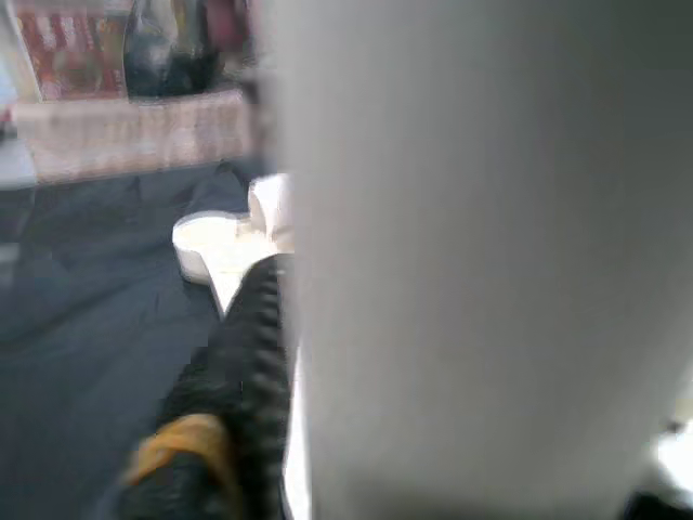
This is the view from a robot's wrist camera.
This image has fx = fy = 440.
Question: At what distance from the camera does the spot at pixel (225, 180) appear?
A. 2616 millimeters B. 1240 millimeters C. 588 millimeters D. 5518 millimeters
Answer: C

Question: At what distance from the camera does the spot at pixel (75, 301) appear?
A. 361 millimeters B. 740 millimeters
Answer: A

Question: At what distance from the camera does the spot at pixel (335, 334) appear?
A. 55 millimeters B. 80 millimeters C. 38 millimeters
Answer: B

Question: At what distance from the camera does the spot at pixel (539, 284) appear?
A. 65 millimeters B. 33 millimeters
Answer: A

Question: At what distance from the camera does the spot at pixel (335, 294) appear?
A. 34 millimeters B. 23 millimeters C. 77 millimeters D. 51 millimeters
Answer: C

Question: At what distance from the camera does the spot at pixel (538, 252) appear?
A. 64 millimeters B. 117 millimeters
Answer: A

